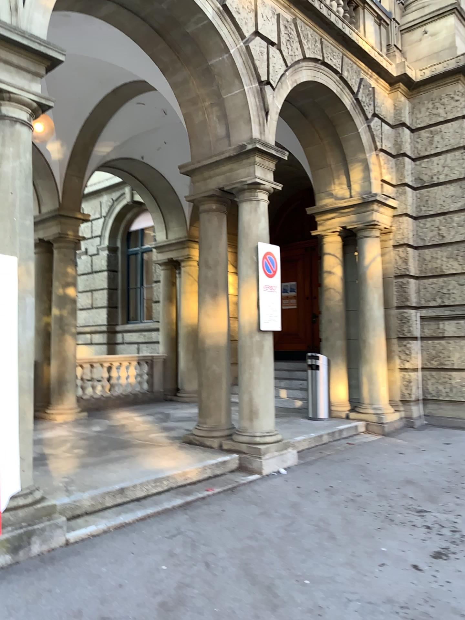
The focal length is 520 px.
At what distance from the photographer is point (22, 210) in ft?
12.4

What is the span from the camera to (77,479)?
462 cm

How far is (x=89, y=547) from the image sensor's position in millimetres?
3662

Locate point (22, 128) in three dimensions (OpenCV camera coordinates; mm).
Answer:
(-1577, -1315, 3875)

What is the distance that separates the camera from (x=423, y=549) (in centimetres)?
359

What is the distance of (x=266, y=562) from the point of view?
3.46 m

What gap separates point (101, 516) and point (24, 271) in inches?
80.5

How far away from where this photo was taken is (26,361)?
12.2ft

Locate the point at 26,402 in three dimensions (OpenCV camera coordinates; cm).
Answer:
(-148, 71, 372)

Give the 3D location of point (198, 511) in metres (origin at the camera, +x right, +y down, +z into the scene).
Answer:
(-0.28, 1.76, 4.36)

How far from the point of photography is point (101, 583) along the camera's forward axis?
10.5 feet

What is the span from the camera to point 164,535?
3.87m

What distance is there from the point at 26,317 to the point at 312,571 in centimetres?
261

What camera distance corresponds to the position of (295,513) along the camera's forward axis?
4.28 meters
